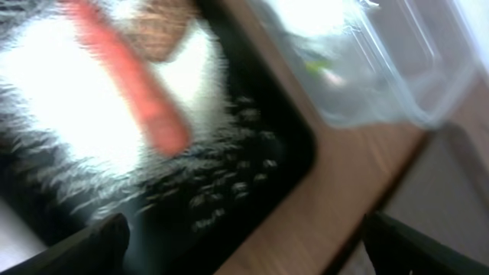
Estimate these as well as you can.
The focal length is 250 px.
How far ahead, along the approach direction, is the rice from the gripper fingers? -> 8.7 cm.
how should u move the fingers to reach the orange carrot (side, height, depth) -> Left by 7.7 cm, then up by 3.1 cm, then forward by 9.4 cm.
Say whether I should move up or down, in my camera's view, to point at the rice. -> Up.
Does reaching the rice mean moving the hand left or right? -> Left.
